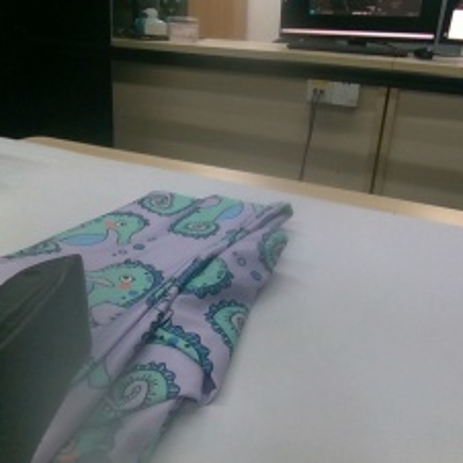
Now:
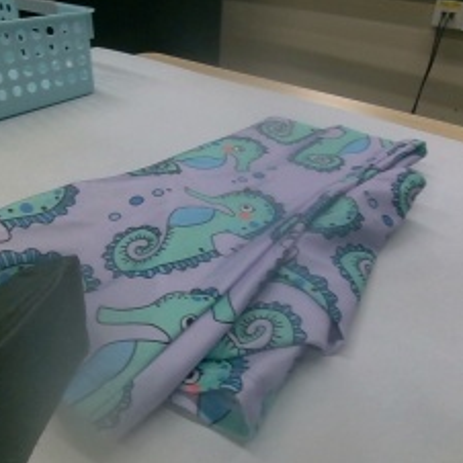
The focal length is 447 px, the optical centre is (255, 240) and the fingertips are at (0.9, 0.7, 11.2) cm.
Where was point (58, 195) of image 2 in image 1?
out of view
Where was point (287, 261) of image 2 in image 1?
[163, 322]
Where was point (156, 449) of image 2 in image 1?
out of view
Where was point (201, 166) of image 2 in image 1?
[82, 243]
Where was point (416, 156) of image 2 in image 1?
[284, 217]
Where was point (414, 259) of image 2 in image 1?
[284, 307]
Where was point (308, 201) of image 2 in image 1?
[183, 266]
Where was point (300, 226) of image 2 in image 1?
[173, 289]
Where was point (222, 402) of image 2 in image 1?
out of view
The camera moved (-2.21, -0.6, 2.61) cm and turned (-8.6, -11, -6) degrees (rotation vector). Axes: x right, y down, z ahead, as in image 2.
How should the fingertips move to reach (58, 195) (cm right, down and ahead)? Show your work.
In image 1: out of view, so can't triangulate
Depth by eye: about 24.6 cm
Right of the camera = (x - centre x) * depth / focal length = (58 - 255) * 24.6 / 447 = -10.8 cm
Down from the camera = (y - centre y) * depth / focal length = (195 - 240) * 24.6 / 447 = -2.5 cm
From the fingertips = (right, down, depth) - fingertips = (-10.8, -2.5, 24.6) - (0.9, 0.7, 11.2) = (-11.7, -3.2, 13.4) cm
Would the fingertips close on that exact spot? no
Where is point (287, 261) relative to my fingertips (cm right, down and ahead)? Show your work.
In image 1: (163, 322)
Lens distortion: small
Without the rotation = (163, 322) rotated by (8.6, 11, 6) degrees = (246, 248)
Shift in x = 246 - 287 = -41 px
Pixels from centre = 246 - 255 = -9 px
Depth = (focal length * move right - pixels from centre * move ahead) / shift = (447 * (-2.21) - (-9) * 2.61) / (-41) = (-987.87 - (-23.49)) / (-41) = -964.38 / (-41) = 23.5 cm
Right of the camera = (x - centre x) * depth / focal length = (287 - 255) * 23.5 / 447 = 1.7 cm
Down from the camera = (y - centre y) * depth / focal length = (261 - 240) * 23.5 / 447 = 1.1 cm
From the fingertips = (right, down, depth) - fingertips = (1.7, 1.1, 23.5) - (0.9, 0.7, 11.2) = (0.8, 0.4, 12.3) cm
Would the fingertips close on that exact spot? no
